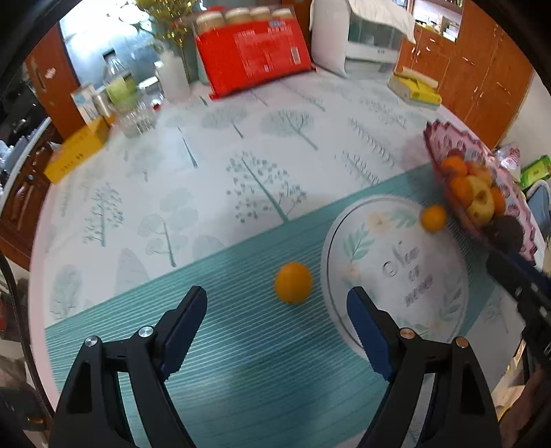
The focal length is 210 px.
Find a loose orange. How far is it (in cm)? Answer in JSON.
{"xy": [293, 282], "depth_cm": 16.6}
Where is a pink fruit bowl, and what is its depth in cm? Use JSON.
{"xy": [444, 141], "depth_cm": 24.2}
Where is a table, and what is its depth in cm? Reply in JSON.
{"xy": [213, 179], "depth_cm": 25.5}
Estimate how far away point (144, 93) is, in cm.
28.9
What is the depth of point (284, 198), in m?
0.239
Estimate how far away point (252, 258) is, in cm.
20.5
